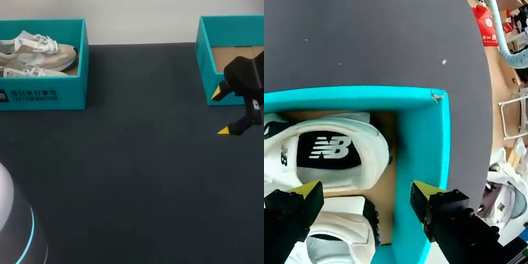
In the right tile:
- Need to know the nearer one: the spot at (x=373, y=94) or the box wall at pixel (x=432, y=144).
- The spot at (x=373, y=94).
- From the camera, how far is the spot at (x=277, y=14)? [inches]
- Roughly 6.3 inches.
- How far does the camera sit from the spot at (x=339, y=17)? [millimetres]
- Roughly 198 millimetres.
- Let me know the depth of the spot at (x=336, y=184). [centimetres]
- Roughly 14.3 centimetres.
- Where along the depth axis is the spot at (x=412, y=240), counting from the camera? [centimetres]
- Roughly 15.6 centimetres.
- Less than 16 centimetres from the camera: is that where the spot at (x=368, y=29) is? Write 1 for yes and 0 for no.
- 0
